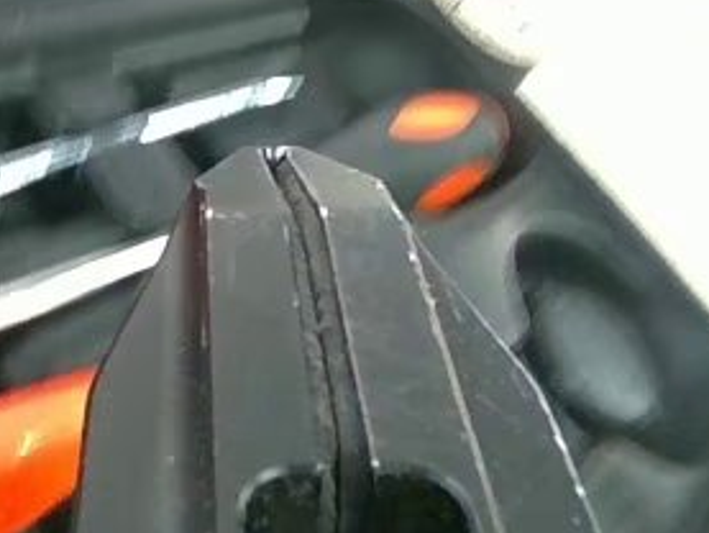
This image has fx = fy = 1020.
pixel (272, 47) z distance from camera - 22.2 centimeters
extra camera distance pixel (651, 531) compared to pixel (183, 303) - 12.8 centimeters
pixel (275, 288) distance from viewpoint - 6.9 centimeters
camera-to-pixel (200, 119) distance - 19.6 centimeters
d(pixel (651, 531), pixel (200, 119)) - 11.2 centimeters
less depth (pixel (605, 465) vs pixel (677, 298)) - Pixel (605, 465)
